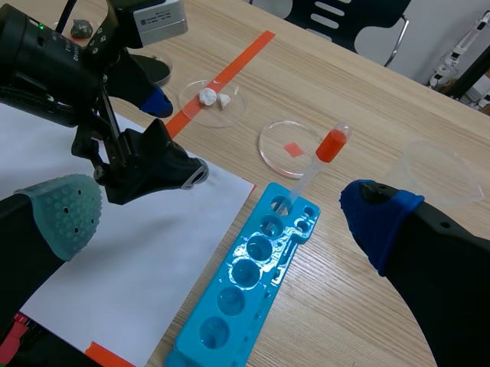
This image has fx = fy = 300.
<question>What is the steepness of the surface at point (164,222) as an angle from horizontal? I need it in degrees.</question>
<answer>0°.</answer>
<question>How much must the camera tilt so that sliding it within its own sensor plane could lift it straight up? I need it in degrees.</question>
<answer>55°.</answer>
